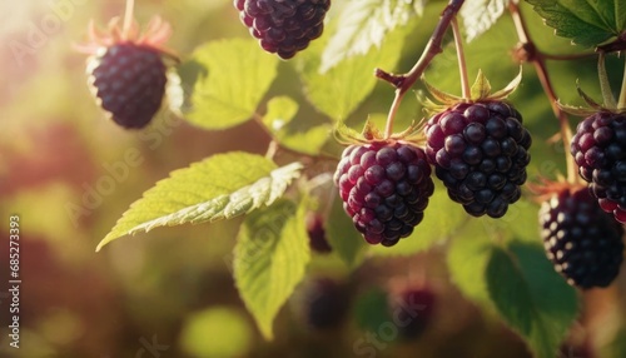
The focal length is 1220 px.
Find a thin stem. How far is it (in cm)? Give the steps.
Pixel: (461, 60)
Opposite edges: (453, 18), (467, 99)
Size in the image = √((467 - 453)² + (99 - 18)²) = 82 px
Real size ≈ 1.6 cm
Distance = focal length · real size / size in the image = 1220 · 1.6 / 82 = 23.8 cm
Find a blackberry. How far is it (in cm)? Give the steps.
Pixel: (480, 154)
Opposite edges: (462, 103), (500, 215)
Size in the image = √((500 - 462)² + (215 - 103)²) = 118 px
Real size ≈ 2.2 cm
Distance = focal length · real size / size in the image = 1220 · 2.2 / 118 = 22.7 cm
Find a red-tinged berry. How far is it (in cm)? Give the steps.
Pixel: (128, 70)
Opposite edges: (128, 24), (130, 128)
Size in the image = √((130 - 128)² + (128 - 24)²) = 104 px
Real size ≈ 2.7 cm
Distance = focal length · real size / size in the image = 1220 · 2.7 / 104 = 31.7 cm
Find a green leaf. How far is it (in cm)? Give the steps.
Pixel: (207, 194)
Opposite edges: (99, 244), (299, 164)
Size in the image = √((299 - 99)² + (244 - 164)²) = 215 px
Real size ≈ 4.7 cm
Distance = focal length · real size / size in the image = 1220 · 4.7 / 215 = 26.7 cm
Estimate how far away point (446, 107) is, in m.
0.238
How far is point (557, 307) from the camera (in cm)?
32.5
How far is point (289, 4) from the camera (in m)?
0.241
